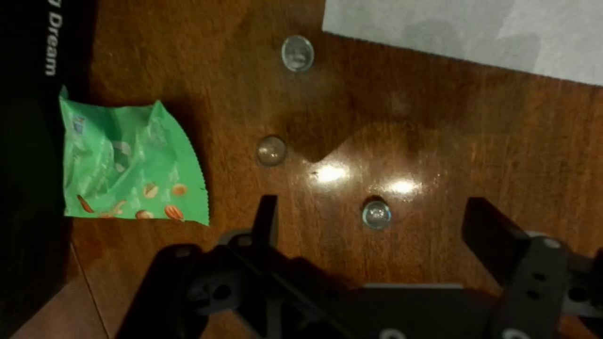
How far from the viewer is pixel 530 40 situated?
0.185 metres

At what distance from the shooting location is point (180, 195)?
223mm

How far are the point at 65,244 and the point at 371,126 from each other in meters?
0.226

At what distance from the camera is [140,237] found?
244 millimetres

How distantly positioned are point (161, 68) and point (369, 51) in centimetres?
12.2

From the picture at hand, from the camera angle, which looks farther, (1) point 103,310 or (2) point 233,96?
(1) point 103,310

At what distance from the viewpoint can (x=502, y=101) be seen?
197 millimetres

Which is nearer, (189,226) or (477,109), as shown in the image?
(477,109)

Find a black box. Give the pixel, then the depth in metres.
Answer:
(28,42), 0.157 metres

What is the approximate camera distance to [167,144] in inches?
7.96

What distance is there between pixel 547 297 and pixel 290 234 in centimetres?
16.7

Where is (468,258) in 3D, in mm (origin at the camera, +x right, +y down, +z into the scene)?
(110, 59, 232)

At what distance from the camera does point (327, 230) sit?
232 mm

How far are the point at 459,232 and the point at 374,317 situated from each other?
17.5cm

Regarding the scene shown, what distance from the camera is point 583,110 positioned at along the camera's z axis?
0.643 feet

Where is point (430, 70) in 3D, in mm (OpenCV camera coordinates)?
(71, -57, 194)

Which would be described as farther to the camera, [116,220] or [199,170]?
[116,220]

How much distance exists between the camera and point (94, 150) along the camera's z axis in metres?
0.194
